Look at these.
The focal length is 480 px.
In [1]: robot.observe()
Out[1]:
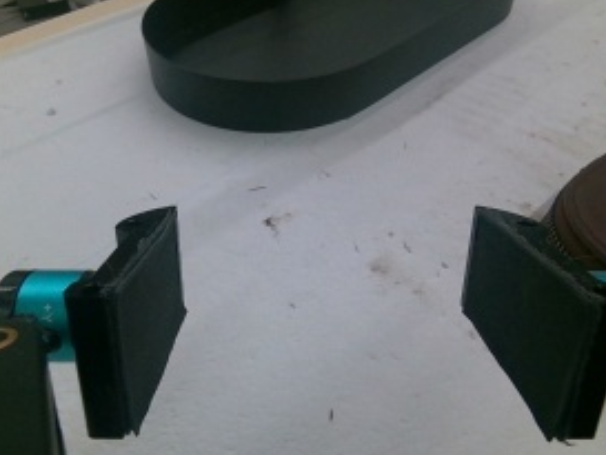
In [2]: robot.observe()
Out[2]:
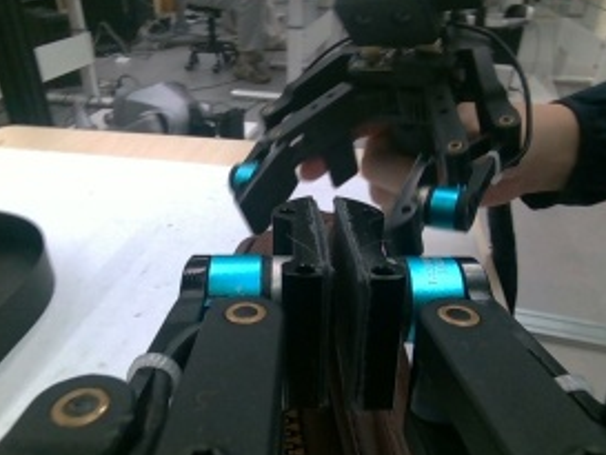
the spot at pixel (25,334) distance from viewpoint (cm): 28.0
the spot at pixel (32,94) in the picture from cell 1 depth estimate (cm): 28.5
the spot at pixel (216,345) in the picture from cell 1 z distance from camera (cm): 16.9
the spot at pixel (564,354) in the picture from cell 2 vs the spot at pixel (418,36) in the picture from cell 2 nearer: spot at pixel (418,36) in the picture from cell 2
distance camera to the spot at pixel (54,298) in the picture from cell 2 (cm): 30.9
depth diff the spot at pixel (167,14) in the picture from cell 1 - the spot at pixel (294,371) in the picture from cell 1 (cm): 14.4
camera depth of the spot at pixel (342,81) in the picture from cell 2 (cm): 23.3
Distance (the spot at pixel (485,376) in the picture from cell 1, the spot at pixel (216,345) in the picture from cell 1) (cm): 9.2
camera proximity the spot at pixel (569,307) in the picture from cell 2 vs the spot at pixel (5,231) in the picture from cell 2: spot at pixel (5,231) in the picture from cell 2
